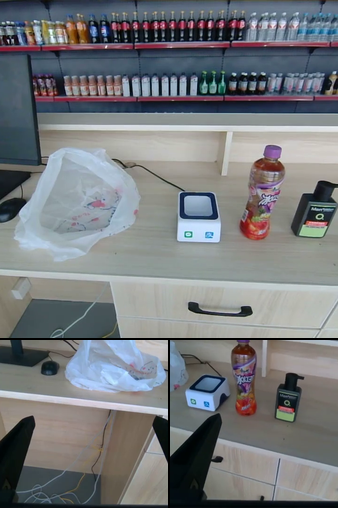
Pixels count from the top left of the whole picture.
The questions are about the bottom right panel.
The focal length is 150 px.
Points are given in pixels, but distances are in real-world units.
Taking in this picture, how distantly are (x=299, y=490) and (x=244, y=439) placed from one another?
244mm

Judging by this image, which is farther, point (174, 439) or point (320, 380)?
point (320, 380)

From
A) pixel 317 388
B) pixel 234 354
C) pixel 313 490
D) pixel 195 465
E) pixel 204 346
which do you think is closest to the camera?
pixel 195 465

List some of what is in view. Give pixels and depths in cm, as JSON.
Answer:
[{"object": "bottle", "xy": [244, 382], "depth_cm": 38.9}]

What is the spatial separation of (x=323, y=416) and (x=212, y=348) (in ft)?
2.096

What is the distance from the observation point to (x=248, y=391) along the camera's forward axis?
0.408 metres

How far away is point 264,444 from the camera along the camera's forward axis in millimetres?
374

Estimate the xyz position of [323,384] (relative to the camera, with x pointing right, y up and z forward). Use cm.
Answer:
(30.1, 17.0, 62.6)

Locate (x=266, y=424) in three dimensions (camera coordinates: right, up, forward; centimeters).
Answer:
(3.8, -0.1, 43.1)

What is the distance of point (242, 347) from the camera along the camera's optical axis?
1.143ft

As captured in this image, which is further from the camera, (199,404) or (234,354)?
(199,404)

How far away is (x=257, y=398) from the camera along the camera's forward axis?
0.537 m

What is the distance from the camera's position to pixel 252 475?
0.467 meters

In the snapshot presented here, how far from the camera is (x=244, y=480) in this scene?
505 mm

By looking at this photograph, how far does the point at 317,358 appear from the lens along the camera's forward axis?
2.075 feet

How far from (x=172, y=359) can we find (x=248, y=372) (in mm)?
415

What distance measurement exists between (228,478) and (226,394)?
0.281 metres

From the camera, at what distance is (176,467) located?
73 mm
